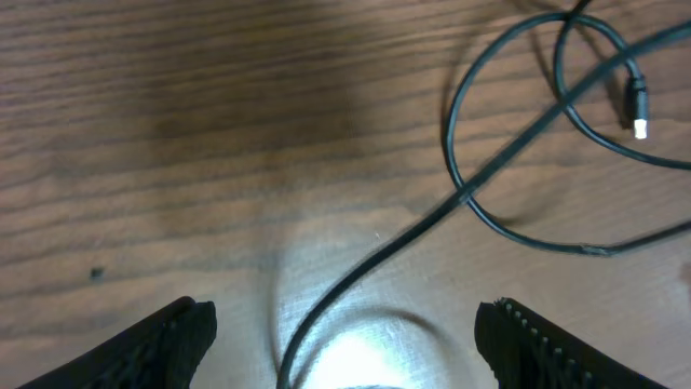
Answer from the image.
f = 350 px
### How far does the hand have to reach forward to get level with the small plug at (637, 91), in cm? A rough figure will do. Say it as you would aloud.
thirteen centimetres

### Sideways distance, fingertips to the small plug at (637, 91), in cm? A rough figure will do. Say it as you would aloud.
right: seventeen centimetres

